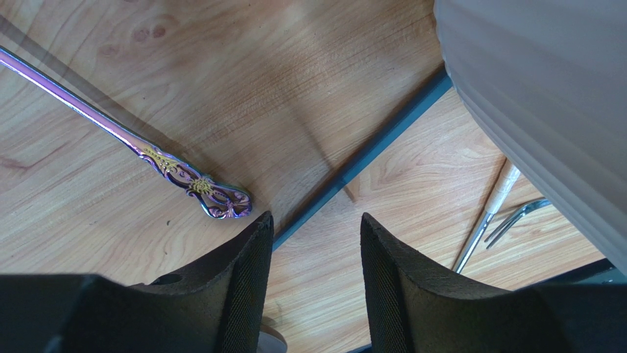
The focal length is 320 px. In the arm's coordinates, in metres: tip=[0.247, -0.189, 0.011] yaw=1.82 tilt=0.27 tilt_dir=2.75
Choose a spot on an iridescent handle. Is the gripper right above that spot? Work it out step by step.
Iridescent handle: at (225, 200)
Where the gripper would land: (315, 215)
Error right in the image ≈ -0.039 m
Error up in the image ≈ 0.016 m
Image right, in the arm's axes = (cos(yaw), sin(yaw)) = (cos(1.82), sin(1.82)) = (-0.247, 0.969)
Image up, in the arm's axes = (-sin(yaw), cos(yaw)) = (-0.969, -0.247)
Move = error right × image right + error up × image up = -0.039 × (-0.247, 0.969) + 0.016 × (-0.969, -0.247) = (-0.006, -0.042) m
Target = tip + move = (0.247, -0.189) + (-0.006, -0.042) = (0.241, -0.231) m
Length of the move = √((-0.006)² + (-0.042)²) = 0.042 m
Lined up (within 0.02 m)? 0.042 ≥ 0.02, so no
